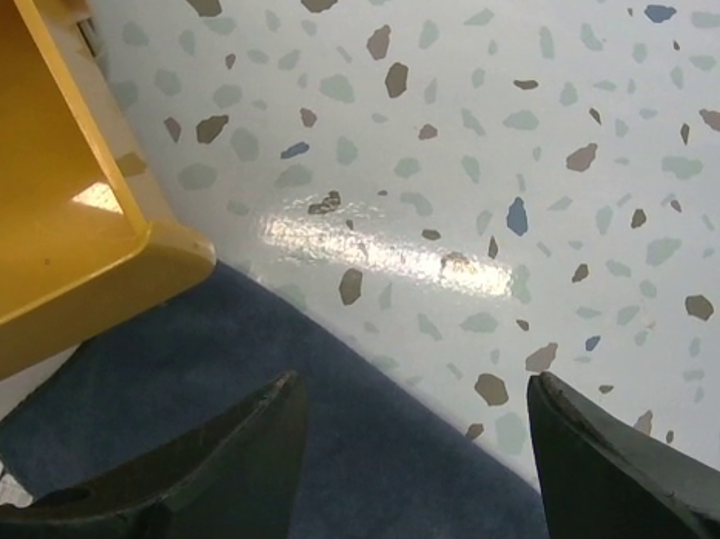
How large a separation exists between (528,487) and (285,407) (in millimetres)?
239

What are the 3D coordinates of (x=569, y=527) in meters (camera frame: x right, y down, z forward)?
(0.038, 0.047, 0.104)

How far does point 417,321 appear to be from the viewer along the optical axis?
0.336 meters

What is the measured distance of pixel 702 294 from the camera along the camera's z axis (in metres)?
0.342

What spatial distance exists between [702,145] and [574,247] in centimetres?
10.3

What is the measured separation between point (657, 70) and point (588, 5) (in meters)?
0.056

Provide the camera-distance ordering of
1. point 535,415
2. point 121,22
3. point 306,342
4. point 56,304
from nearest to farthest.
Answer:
point 535,415, point 56,304, point 306,342, point 121,22

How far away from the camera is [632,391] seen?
33.6 cm

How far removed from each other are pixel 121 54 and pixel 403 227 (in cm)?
17.6

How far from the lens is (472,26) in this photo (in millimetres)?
352

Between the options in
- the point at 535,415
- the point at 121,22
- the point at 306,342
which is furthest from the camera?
the point at 121,22

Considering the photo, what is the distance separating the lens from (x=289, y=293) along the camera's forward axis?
33.5 cm

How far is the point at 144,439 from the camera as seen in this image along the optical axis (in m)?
0.316

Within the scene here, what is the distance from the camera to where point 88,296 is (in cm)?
17.8

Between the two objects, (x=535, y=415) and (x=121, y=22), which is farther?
(x=121, y=22)

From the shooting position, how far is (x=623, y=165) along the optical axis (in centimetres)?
34.8

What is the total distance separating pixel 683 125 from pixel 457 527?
0.270 m

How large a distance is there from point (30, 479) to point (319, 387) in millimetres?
150

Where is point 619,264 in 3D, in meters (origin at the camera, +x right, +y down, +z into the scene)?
(0.151, -0.003, 0.342)

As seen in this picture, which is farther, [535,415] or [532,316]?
[532,316]

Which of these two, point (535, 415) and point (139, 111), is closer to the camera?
point (535, 415)

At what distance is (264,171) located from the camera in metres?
0.341

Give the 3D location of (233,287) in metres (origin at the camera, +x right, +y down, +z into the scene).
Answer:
(-0.065, 0.010, 0.322)
